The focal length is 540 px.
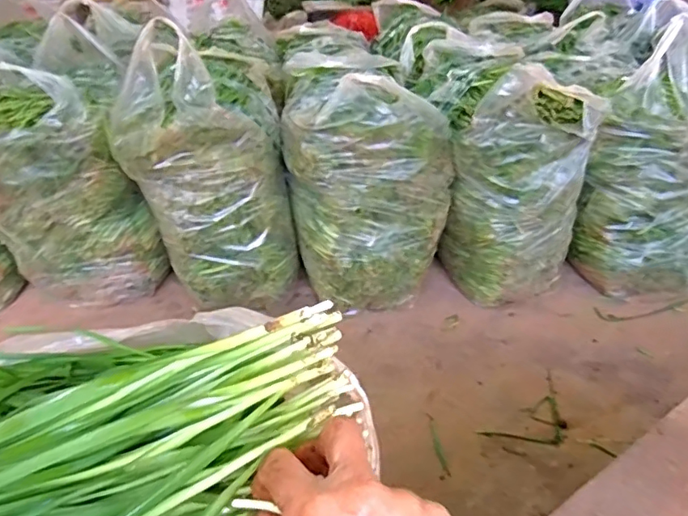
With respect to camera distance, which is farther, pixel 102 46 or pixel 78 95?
pixel 102 46

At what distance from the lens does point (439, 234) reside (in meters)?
1.234

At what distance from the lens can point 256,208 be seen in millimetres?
1144

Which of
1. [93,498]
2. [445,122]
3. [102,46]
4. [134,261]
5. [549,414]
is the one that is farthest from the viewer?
[102,46]

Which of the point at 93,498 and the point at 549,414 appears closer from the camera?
the point at 93,498

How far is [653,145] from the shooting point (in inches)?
45.22

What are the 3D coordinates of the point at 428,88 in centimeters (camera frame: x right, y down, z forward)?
(19.8, -39.7, 127.1)

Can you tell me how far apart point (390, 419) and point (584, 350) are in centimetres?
45.2

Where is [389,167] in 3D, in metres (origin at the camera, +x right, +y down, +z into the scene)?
(0.096, -0.191, 1.139)

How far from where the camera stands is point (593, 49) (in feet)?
4.922

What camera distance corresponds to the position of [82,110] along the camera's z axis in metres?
1.060

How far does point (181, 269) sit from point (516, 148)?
0.744m

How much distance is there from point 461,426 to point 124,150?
836 millimetres

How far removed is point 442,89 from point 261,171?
1.465ft

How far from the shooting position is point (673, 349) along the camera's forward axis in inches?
46.12

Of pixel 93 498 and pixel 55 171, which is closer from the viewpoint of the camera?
pixel 93 498

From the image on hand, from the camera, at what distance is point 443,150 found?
1.149 metres

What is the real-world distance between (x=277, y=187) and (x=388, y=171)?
0.805 ft

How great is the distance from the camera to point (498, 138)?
3.539 ft

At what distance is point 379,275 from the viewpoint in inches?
47.21

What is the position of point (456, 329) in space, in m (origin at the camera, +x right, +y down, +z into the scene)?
(0.256, 0.164, 1.240)

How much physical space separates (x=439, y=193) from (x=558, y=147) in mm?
259

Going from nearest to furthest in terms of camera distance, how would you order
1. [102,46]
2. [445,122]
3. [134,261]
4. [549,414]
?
[549,414] < [445,122] < [134,261] < [102,46]
